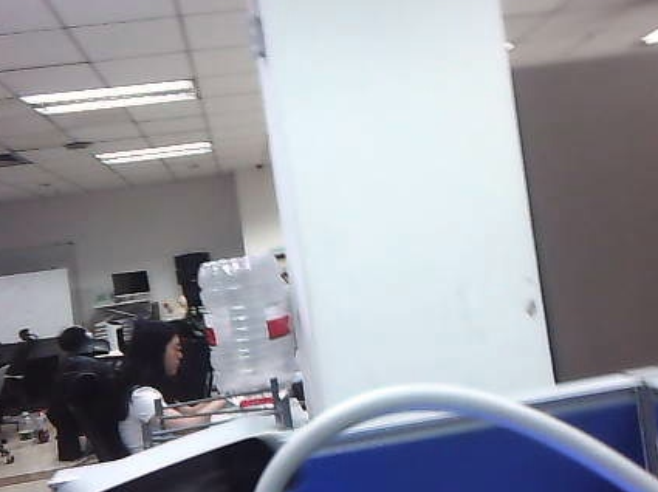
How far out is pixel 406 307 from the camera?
69.54 inches

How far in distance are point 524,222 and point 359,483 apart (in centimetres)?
127.8

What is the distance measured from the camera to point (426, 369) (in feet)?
5.74

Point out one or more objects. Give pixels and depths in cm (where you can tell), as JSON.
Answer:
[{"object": "square white pillar", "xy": [389, 136], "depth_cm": 182.3}, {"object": "Type-C charging cable", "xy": [466, 406]}]

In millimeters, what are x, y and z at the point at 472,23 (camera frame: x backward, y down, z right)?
(-1870, -584, 378)

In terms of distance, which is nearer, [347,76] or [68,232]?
[347,76]

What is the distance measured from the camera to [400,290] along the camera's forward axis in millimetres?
1772

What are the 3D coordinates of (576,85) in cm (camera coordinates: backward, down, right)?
(-181.4, -40.8, 63.0)

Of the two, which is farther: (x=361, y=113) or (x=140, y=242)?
(x=140, y=242)

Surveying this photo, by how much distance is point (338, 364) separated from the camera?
1.75 metres

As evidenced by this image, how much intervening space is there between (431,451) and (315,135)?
1274mm

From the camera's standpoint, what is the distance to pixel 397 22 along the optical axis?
1.86 m

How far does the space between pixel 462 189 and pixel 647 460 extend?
1158mm

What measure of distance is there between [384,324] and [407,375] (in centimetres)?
13.8

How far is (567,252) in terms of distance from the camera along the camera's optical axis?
176.1 centimetres

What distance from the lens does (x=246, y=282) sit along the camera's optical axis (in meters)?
1.93

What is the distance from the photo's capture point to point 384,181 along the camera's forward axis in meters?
1.81

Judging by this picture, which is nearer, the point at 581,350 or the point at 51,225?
the point at 581,350
